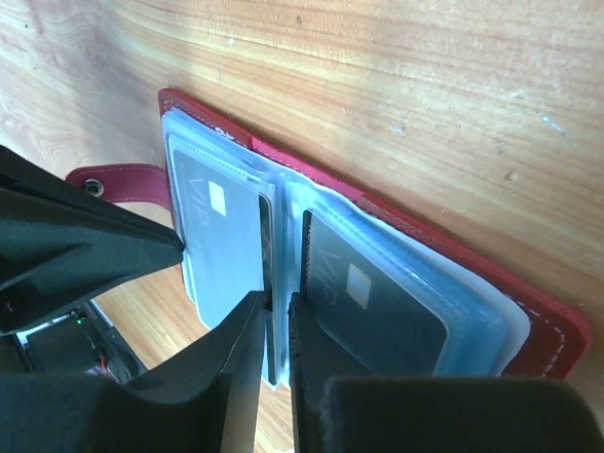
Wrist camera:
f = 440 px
In the image, the sideways direction toward the dark VIP card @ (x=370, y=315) for the gripper is right.
The correct sideways move for the gripper to avoid the card holder @ (x=457, y=285) is to the left.
